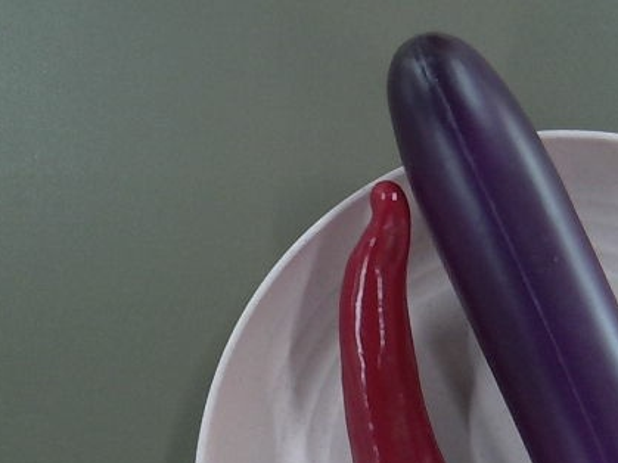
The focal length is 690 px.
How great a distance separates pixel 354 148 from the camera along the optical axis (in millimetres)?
267

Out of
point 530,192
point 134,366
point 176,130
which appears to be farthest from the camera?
point 176,130

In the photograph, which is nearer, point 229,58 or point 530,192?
point 530,192

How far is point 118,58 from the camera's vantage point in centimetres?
29.0

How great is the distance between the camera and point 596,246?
23.5 centimetres

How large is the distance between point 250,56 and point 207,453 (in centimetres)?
15.7

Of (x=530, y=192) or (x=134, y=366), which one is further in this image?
(x=134, y=366)

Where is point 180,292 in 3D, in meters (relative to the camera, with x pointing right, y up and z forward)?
(-0.049, -0.024, 0.263)

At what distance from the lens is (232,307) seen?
0.848 ft

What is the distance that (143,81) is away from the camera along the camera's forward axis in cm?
28.6

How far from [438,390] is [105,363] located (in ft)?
0.413

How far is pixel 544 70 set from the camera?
0.864 feet

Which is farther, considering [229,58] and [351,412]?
[229,58]

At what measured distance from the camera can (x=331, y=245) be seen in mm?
229

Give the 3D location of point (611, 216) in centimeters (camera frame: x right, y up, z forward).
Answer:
(10.1, 0.5, 23.2)

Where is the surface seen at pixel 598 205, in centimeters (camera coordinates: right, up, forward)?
(9.6, 0.8, 23.2)

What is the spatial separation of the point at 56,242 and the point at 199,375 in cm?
8.1

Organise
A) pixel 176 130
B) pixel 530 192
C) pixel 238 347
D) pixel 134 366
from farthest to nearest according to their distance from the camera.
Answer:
pixel 176 130
pixel 134 366
pixel 238 347
pixel 530 192

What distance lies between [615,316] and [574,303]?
1.6 centimetres

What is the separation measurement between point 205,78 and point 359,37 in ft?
0.209

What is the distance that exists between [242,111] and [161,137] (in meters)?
0.035

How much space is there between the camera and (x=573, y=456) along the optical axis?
0.614 ft

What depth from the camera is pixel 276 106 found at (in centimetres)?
27.5
